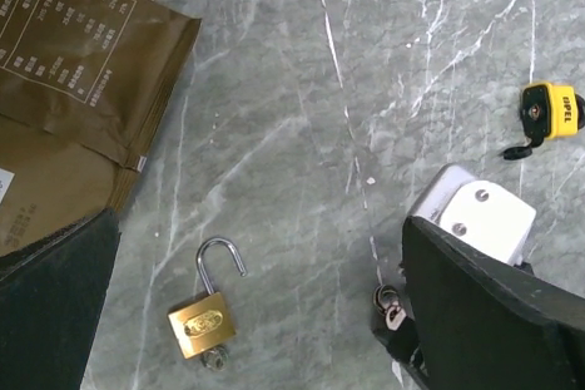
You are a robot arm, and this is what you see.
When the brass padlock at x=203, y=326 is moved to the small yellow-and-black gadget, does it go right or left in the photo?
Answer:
Right.
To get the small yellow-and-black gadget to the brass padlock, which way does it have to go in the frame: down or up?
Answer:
Down.
